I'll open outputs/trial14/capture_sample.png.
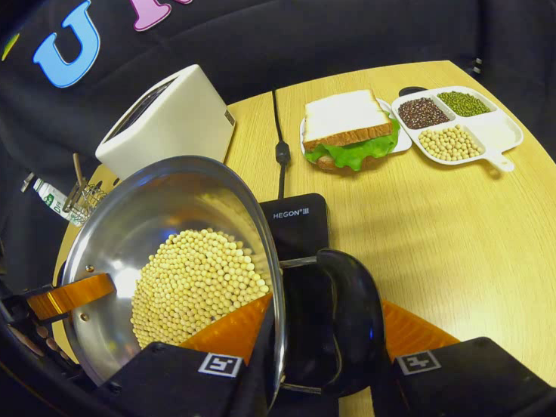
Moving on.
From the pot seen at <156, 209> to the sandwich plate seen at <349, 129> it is 22cm.
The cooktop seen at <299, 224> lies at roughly 21cm from the camera.
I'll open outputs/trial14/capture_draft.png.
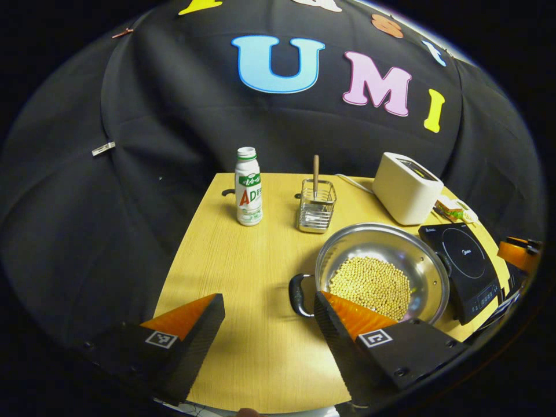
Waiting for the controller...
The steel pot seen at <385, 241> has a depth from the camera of 36cm.
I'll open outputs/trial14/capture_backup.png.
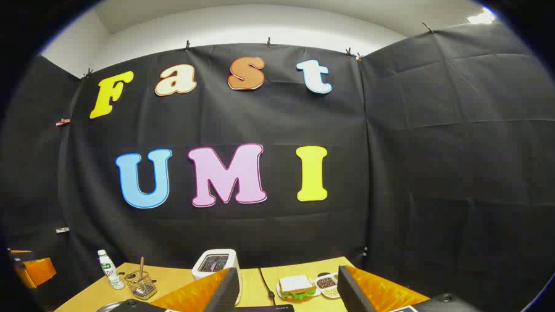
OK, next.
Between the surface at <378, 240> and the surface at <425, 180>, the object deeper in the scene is the surface at <378, 240>.
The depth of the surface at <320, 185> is 100cm.
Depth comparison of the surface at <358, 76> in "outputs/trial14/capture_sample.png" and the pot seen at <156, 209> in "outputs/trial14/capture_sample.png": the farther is the surface at <358, 76> in "outputs/trial14/capture_sample.png".
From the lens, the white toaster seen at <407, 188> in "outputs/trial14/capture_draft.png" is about 41cm away.
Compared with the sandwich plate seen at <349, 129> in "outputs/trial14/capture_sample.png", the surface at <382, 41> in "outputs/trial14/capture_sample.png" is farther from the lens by 21cm.
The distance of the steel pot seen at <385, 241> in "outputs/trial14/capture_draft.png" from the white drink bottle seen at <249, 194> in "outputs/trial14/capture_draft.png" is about 32cm.
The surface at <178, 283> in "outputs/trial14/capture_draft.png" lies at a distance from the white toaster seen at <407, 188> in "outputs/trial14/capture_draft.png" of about 59cm.
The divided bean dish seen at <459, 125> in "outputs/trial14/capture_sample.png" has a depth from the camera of 22cm.
